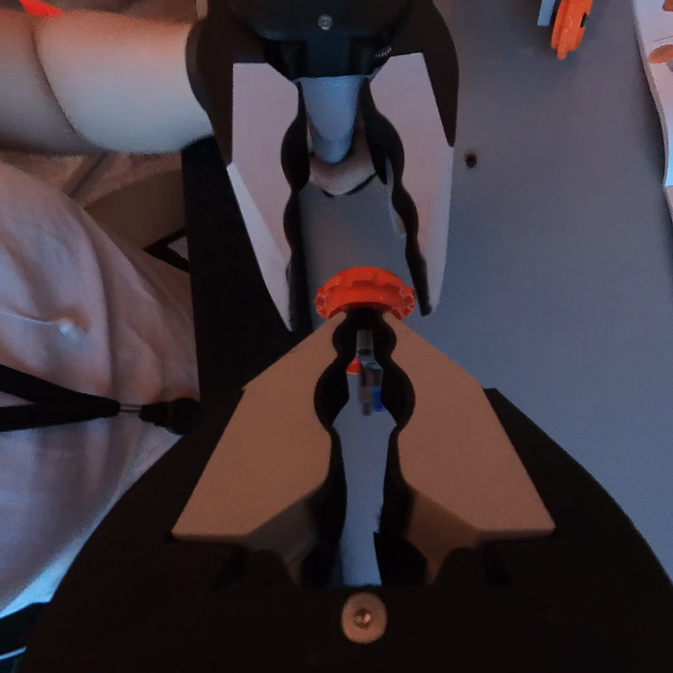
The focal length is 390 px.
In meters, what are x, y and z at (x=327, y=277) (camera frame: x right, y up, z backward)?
(-0.004, 0.045, -0.308)

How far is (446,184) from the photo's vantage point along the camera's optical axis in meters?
0.149

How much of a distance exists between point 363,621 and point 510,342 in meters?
0.234

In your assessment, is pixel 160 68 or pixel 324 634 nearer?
pixel 324 634

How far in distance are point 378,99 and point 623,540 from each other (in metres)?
0.159

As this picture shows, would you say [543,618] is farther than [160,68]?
No

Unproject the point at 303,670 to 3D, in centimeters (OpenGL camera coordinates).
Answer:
(-0.3, -3.9, -4.5)

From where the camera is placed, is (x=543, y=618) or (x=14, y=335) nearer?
(x=543, y=618)

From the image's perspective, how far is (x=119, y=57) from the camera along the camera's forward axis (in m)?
0.294

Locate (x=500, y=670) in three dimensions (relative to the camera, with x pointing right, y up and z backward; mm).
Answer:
(20, -39, -43)

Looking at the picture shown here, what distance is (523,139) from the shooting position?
26.4cm

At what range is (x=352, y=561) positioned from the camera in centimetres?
27.4

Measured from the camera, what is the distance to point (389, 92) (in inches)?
6.01

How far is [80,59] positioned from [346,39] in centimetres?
25.7

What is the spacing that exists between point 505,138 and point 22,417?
0.365 metres

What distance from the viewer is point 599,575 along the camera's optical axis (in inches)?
2.11

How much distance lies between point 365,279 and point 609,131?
230 mm

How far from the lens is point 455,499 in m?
0.067

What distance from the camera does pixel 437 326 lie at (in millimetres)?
271

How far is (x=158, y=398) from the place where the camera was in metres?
0.334

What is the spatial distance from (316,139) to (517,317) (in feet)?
0.546
